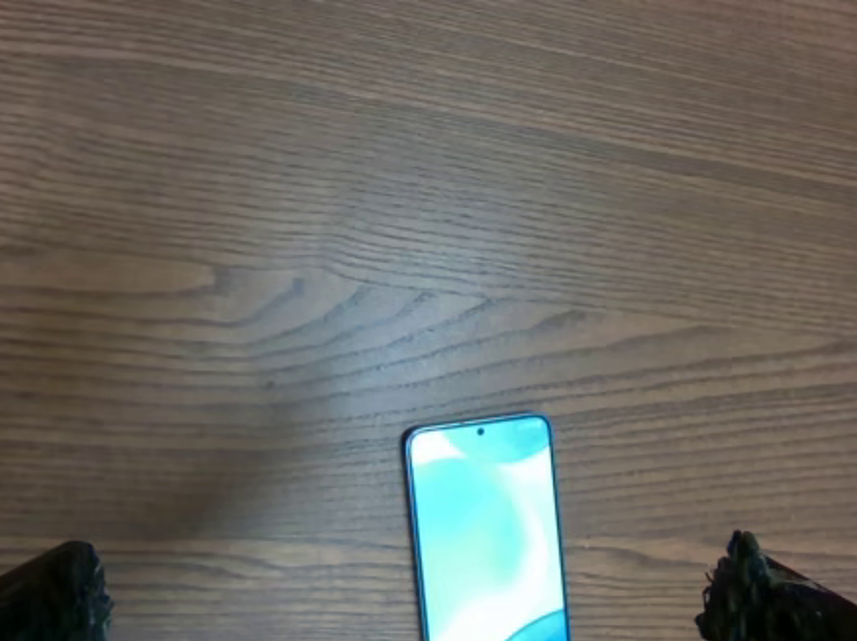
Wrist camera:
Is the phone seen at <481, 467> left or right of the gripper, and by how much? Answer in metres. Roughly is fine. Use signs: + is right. 0.03
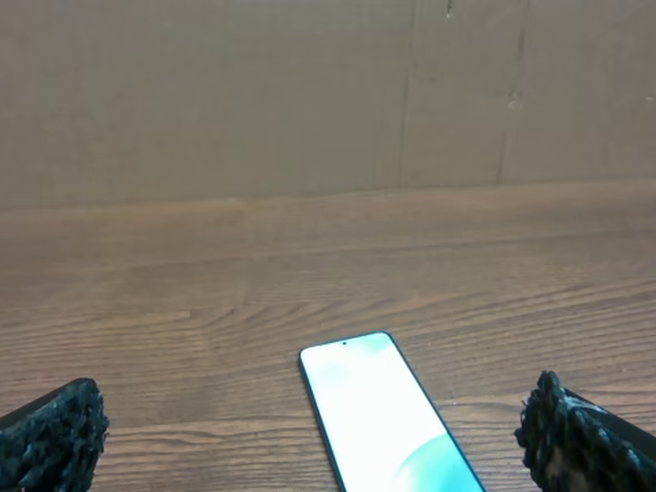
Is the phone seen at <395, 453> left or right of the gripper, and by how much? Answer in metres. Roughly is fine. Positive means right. 0.04
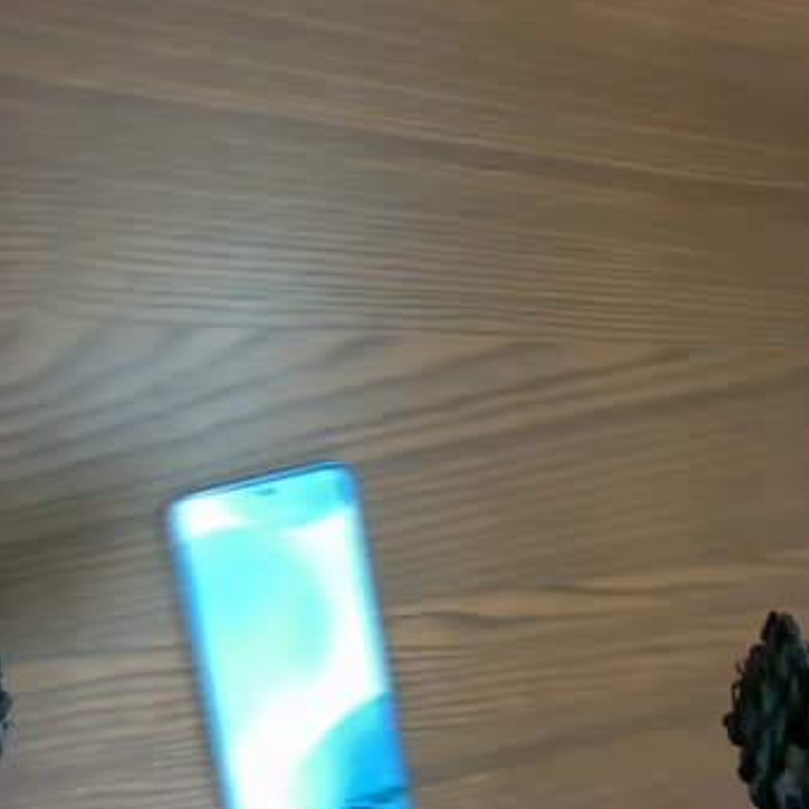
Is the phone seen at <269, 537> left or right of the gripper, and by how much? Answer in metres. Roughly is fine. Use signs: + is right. -0.05
